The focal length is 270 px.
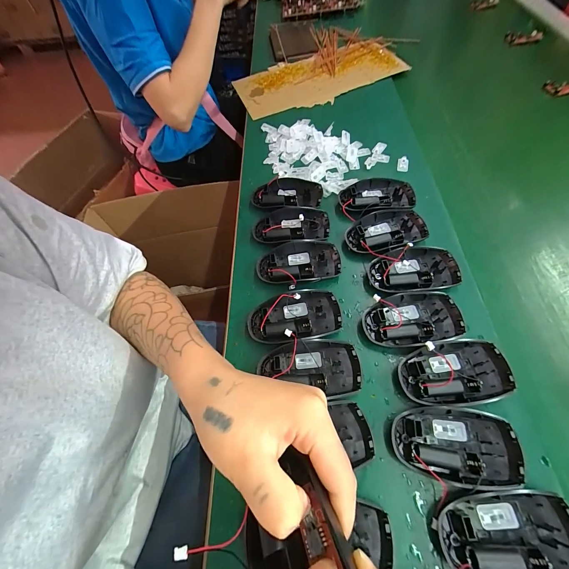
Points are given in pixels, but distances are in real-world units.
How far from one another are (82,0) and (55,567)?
0.722 m

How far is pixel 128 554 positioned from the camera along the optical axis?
293 millimetres

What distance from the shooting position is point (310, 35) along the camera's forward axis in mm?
732

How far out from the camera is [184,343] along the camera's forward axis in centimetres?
22.0

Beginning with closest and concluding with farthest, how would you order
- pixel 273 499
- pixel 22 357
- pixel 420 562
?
pixel 273 499, pixel 22 357, pixel 420 562

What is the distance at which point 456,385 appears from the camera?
25.8 centimetres

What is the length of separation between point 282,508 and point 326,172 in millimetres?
423

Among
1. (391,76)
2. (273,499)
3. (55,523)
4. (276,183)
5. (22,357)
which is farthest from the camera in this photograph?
(391,76)

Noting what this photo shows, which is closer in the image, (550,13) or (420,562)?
(420,562)

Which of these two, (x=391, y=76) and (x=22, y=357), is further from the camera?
(x=391, y=76)

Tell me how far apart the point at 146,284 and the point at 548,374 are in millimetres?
434

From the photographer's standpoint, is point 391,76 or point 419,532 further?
point 391,76

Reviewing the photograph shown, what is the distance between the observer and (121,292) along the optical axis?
0.282 m

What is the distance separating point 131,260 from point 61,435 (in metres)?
0.177

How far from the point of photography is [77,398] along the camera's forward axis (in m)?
0.190

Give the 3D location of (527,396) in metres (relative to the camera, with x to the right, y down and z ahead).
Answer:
(0.242, 0.112, 0.272)

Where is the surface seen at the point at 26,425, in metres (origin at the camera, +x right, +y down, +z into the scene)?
(-0.156, 0.085, 0.165)

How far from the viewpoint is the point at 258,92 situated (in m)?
0.599

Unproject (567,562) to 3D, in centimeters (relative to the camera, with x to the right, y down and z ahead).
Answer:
(21.2, 20.8, 20.5)

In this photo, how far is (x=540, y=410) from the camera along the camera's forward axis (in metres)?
0.267

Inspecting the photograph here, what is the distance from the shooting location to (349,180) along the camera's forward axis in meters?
0.420

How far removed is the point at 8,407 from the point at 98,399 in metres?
0.062

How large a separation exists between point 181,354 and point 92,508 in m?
0.147
